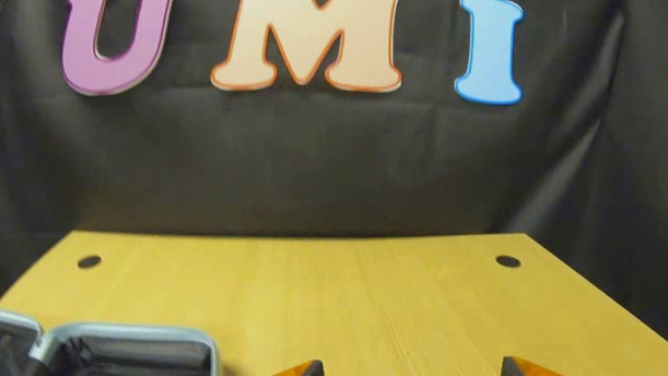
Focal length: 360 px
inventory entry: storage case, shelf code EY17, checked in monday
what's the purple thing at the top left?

a letter u

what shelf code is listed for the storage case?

the shelf code is EY17.

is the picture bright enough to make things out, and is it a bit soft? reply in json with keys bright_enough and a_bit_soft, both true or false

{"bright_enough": true, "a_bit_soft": true}

I'm trying to figure out if the wooden table located at (370,310) or the spot at (311,109) is closer to the camera. Which?

Going with the wooden table located at (370,310).

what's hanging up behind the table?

a black cloth is hanging behind the table.

Give me the range from the camera to the spot at (273,328).

Roughly 44.0 cm from the viewpoint.

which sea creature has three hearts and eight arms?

an octopus has three hearts and eight arms.

